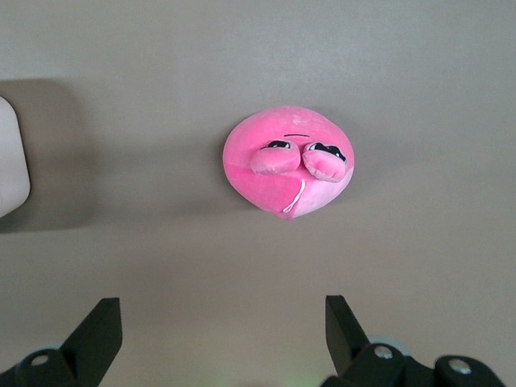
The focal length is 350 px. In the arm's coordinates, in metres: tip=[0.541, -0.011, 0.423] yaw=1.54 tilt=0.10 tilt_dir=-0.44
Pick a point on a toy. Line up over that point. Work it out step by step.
Toy: pixel (288, 161)
Where the gripper would land: (245, 172)
Gap right in the image ≈ 0.050 m
Gap up in the image ≈ 0.027 m
Image right, in the arm's axes = (cos(yaw), sin(yaw)) = (cos(1.54), sin(1.54)) = (0.031, 1.000)
Image up, in the arm's axes = (-sin(yaw), cos(yaw)) = (-1.000, 0.031)
Move = gap right * image right + gap up * image up = 0.050 * (0.031, 1.000) + 0.027 * (-1.000, 0.031) = (-0.025, 0.051) m
Target = tip + move = (0.541, -0.011) + (-0.025, 0.051) = (0.516, 0.040) m
Distance to move = sqrt((-0.025)^2 + 0.051^2) = 0.057 m
Lined up already (within 0.02 m)? 0.057 >= 0.02, so no
